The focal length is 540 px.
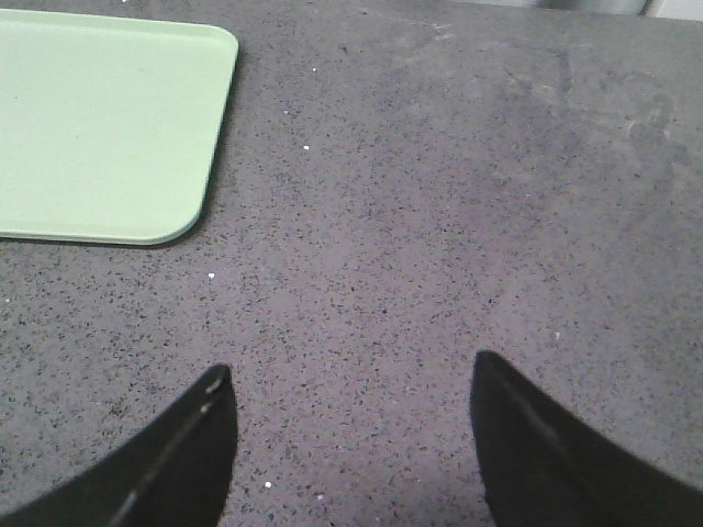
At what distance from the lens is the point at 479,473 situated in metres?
0.295

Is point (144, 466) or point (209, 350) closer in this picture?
point (144, 466)

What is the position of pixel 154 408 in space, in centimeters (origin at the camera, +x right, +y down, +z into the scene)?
(-10.8, 8.8, 30.3)

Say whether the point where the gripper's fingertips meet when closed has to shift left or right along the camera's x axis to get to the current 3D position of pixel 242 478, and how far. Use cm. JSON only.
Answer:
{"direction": "left", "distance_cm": 5.8}

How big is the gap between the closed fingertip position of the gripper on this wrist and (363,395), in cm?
20.8

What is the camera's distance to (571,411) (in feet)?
1.057

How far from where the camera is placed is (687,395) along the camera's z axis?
0.334 m

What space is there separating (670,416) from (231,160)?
347 mm

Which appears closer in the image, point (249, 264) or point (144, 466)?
point (144, 466)

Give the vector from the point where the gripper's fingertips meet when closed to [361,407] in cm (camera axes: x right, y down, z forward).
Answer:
(0.5, 5.9, 19.6)

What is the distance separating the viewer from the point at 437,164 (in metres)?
0.446

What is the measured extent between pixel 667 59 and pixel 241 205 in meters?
0.478

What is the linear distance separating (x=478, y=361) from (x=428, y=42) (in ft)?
1.677

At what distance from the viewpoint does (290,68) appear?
0.511m

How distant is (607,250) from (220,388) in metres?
0.371

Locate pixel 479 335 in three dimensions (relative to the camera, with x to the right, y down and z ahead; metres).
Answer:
(0.084, 0.054, 0.348)

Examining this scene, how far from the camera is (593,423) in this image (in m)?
0.318

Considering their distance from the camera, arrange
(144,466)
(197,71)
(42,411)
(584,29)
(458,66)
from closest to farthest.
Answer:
(144,466) → (42,411) → (197,71) → (458,66) → (584,29)

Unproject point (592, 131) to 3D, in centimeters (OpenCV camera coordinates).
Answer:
(21.9, -10.7, 48.8)

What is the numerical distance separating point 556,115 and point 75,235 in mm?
411

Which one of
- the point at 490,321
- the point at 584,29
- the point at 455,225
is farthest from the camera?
the point at 584,29

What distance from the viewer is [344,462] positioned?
0.961ft

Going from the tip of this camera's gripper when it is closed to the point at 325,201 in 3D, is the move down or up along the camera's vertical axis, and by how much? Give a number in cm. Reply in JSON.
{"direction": "up", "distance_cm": 6.9}

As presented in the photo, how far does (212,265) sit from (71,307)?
0.088 metres

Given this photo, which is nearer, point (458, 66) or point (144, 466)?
point (144, 466)

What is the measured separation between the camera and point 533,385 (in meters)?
0.095

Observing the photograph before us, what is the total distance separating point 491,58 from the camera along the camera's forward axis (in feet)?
1.801
